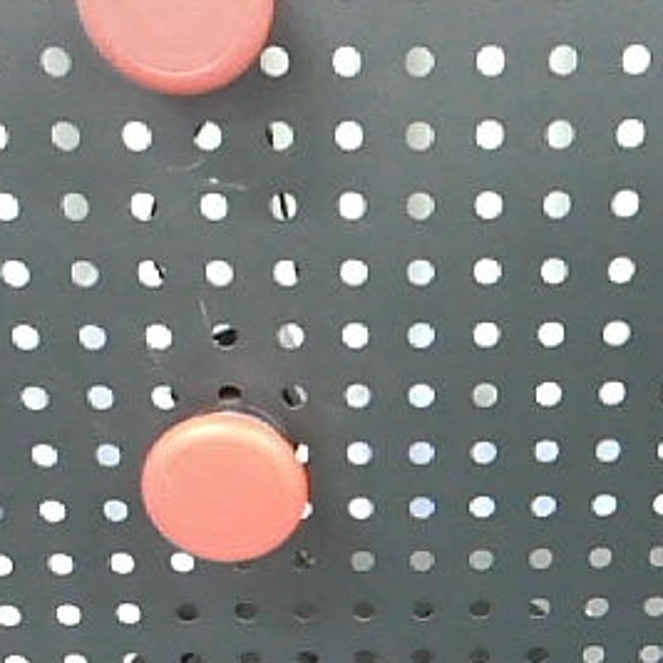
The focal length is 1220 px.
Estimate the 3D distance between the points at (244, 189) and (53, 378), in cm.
6.7
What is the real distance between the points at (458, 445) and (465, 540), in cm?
2.7
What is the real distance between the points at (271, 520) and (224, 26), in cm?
11.1
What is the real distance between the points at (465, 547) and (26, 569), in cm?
11.6
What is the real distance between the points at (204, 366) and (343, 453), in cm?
4.1
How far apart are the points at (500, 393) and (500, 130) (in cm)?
6.3
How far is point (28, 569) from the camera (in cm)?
32.2
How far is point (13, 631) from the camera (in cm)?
33.1
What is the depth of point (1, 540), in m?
0.318
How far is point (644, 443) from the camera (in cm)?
30.7
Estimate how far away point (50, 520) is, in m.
0.316
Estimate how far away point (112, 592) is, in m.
0.325
